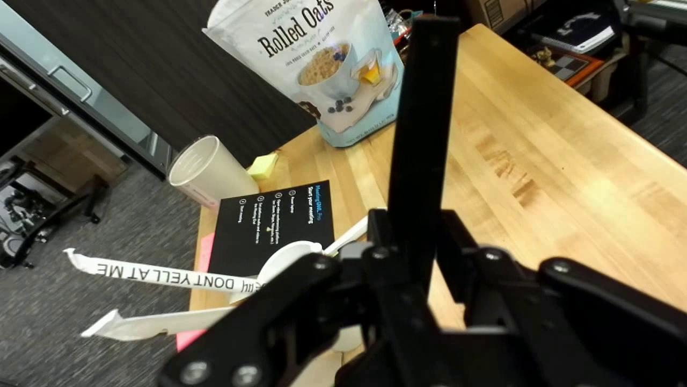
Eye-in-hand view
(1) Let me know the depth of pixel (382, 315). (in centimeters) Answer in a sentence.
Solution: The distance from the camera to pixel (382, 315) is 9.1 cm.
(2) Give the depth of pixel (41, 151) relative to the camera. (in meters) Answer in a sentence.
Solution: Seen from the camera, pixel (41, 151) lies at a depth of 3.964 m.
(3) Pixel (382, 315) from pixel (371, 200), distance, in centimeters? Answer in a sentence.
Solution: The distance separating pixel (382, 315) and pixel (371, 200) is roughly 43.9 cm.
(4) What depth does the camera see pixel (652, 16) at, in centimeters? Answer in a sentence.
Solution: Along the camera's viewing axis, pixel (652, 16) is 60.3 cm out.
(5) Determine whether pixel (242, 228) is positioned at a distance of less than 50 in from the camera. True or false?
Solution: true
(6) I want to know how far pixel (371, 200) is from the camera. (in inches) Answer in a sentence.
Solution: Seen from the camera, pixel (371, 200) lies at a depth of 20.8 in.
